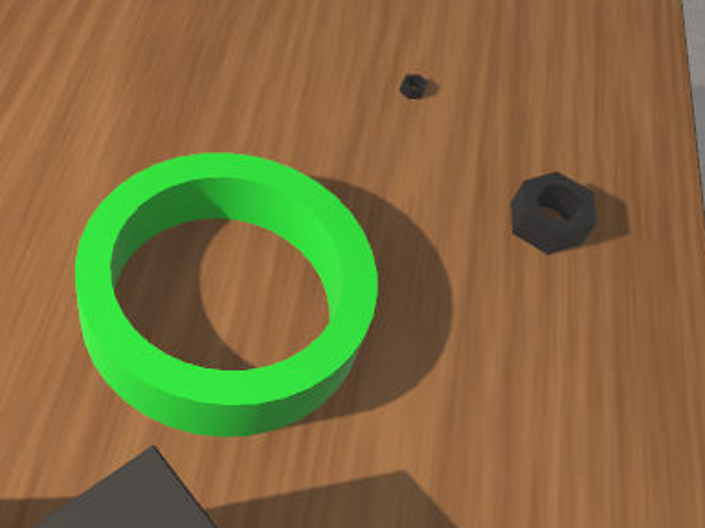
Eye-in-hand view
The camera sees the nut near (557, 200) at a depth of thirty-five centimetres.
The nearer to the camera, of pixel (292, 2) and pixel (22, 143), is pixel (22, 143).
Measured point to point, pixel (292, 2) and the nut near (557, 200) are fifteen centimetres apart.
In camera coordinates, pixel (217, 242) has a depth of thirty-two centimetres.
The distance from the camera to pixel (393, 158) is thirty-six centimetres.
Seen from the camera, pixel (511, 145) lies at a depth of thirty-seven centimetres.
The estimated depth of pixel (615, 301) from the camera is thirty-four centimetres.
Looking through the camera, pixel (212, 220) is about thirty-two centimetres away.
